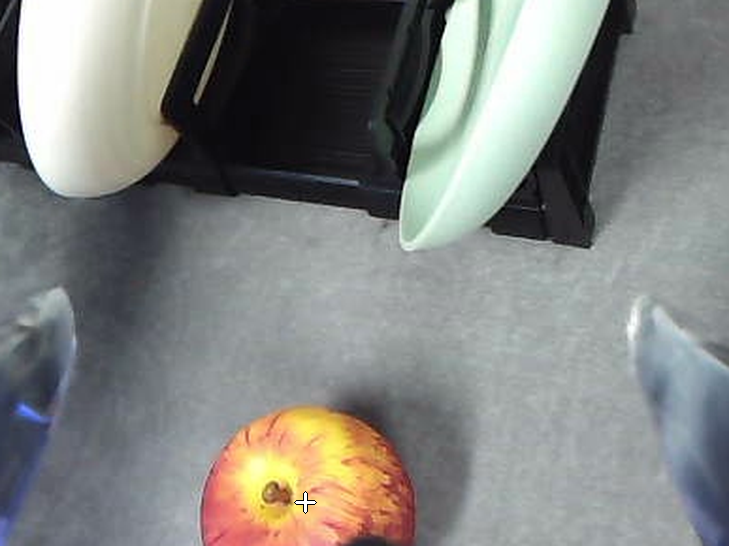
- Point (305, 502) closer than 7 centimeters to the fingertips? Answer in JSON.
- {"answer": false}
